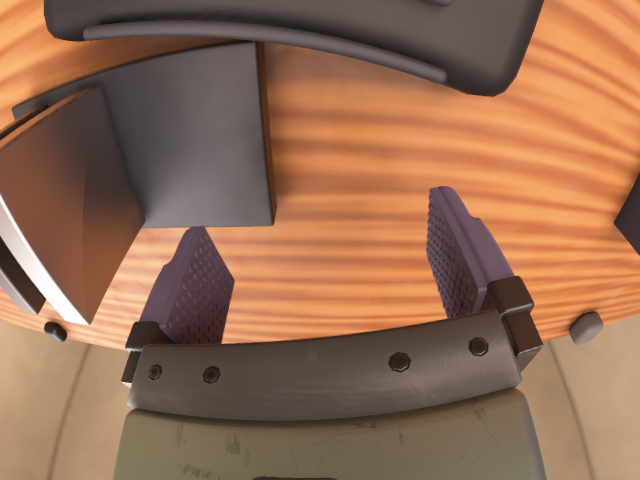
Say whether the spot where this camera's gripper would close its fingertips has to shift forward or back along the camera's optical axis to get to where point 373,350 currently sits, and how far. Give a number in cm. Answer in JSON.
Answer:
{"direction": "back", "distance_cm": 7.0}

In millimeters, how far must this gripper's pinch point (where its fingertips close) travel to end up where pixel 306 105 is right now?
72

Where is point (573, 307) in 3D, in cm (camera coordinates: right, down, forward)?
(33.6, 9.0, 29.5)

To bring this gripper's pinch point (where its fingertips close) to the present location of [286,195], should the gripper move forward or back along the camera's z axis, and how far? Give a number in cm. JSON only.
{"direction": "forward", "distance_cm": 5.3}

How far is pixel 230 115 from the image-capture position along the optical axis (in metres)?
0.130

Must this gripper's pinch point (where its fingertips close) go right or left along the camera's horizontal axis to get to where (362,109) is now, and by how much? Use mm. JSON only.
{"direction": "right", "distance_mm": 22}

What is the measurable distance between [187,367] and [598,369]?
7.834 ft

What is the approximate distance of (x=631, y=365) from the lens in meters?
0.992

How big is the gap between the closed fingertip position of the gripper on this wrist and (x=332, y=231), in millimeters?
74

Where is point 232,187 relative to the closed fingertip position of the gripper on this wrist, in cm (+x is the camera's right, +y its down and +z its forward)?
(-4.7, -2.8, 2.5)

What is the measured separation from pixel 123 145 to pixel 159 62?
52mm

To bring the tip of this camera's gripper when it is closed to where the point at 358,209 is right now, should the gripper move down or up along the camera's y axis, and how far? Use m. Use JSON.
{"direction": "up", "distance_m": 0.020}

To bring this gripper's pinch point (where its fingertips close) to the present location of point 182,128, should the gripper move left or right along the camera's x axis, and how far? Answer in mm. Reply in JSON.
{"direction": "left", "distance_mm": 68}

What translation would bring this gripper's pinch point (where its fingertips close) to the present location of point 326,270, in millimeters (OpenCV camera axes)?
(5, 23, 100)

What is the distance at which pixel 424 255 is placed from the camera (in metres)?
0.222

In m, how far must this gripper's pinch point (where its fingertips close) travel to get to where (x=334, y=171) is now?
0.059

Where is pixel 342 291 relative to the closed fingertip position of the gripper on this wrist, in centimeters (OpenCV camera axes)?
(1.9, 4.3, 11.7)

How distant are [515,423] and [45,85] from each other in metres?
0.263

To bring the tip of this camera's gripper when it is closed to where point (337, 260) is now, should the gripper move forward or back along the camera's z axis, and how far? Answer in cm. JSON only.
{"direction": "forward", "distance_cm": 9.2}

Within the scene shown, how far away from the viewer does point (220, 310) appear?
5.01 inches
